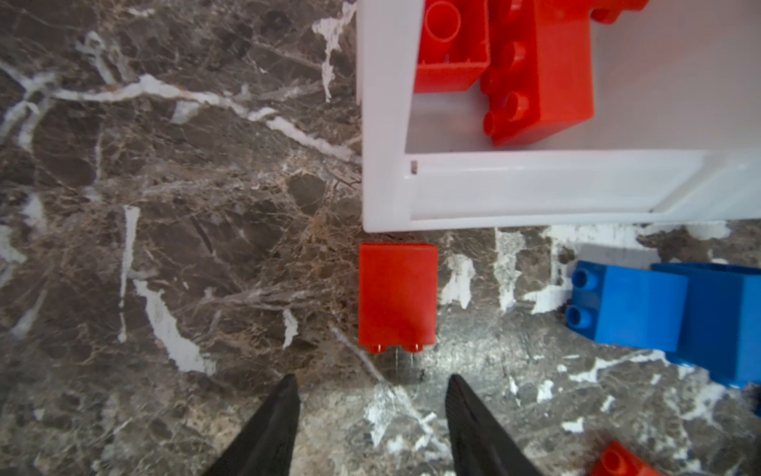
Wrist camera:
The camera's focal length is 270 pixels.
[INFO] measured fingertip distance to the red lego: 3.4 cm
